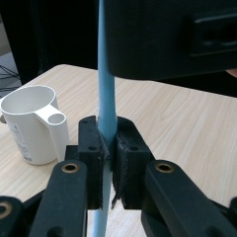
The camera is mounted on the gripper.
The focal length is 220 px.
From where this photo was taken, how far away is point (x=30, y=164)?
30.7 centimetres.
Under 12 centimetres from the camera, the white cup near (x=30, y=125)? Yes or no?
No.
what depth is point (x=155, y=122) at
38.4 centimetres.
For this image, is point (x=201, y=158) less than 60 centimetres away from the camera? Yes or no?
Yes.
I want to know how far the white cup near (x=30, y=125) is from point (x=201, y=158).
23.7 centimetres.
Please determine whether point (x=98, y=135) is closer to the camera than point (x=79, y=43). Yes or no?
Yes.
I'm checking: point (x=23, y=117) further than 15 centimetres from the camera? Yes or no?
Yes.
What depth does the camera see point (x=61, y=117) at?
24.0 centimetres.
